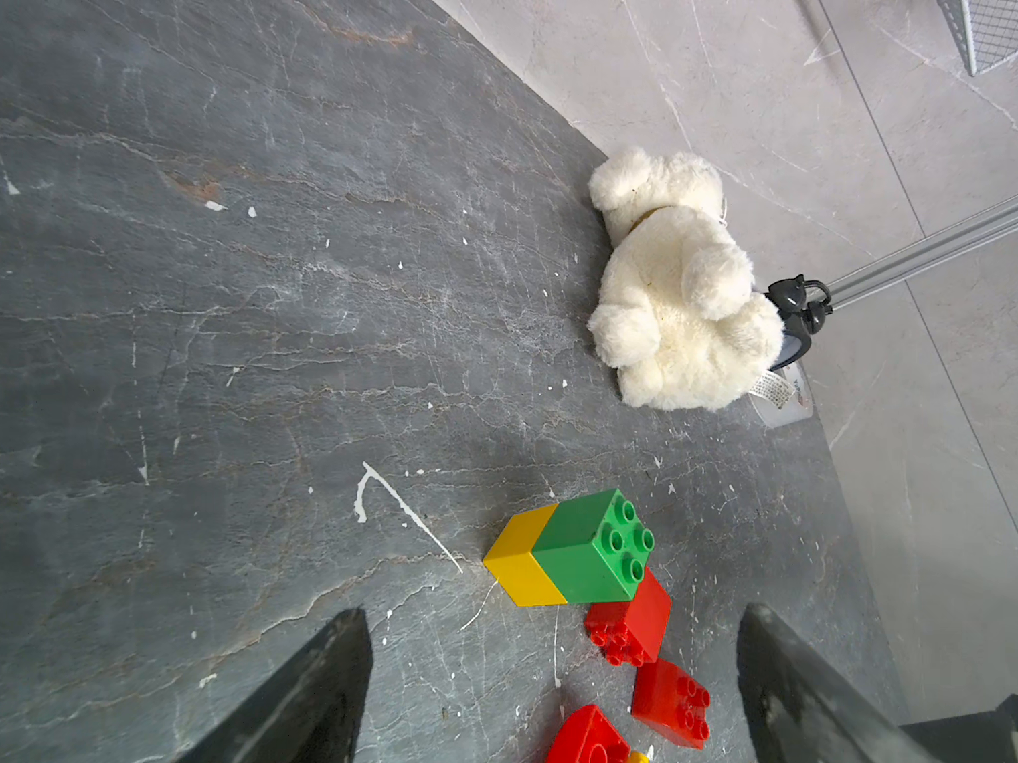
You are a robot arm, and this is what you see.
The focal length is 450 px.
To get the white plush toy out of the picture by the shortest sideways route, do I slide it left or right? Right.
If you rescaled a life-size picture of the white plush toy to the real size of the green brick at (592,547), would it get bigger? No.
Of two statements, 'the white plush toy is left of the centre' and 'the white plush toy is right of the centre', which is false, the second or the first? The first.
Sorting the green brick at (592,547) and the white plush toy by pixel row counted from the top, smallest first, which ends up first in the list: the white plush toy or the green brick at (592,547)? The white plush toy.
